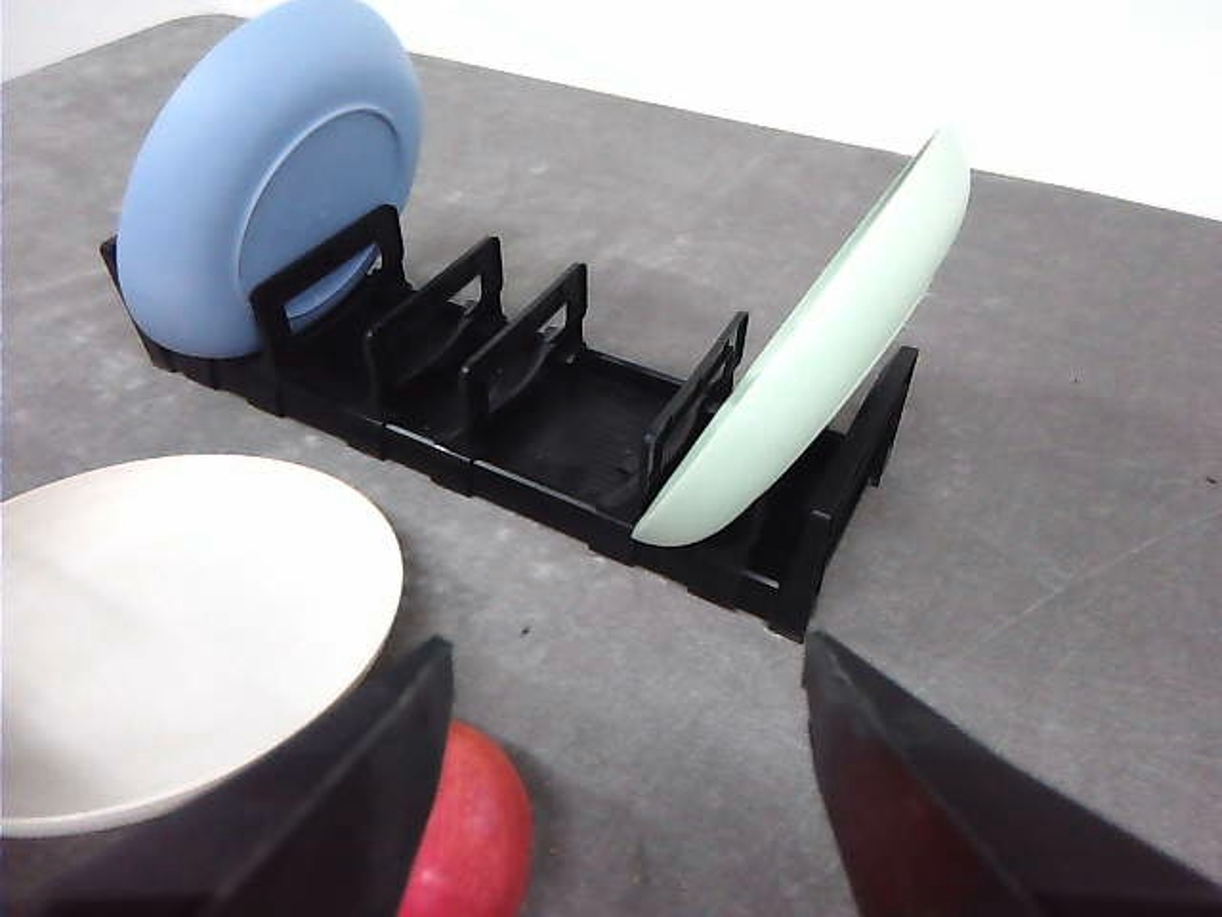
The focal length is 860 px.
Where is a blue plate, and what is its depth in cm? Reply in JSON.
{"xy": [287, 134], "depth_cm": 37.8}
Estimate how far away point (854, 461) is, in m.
0.33
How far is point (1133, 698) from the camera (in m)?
0.35
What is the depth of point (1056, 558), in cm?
39.9
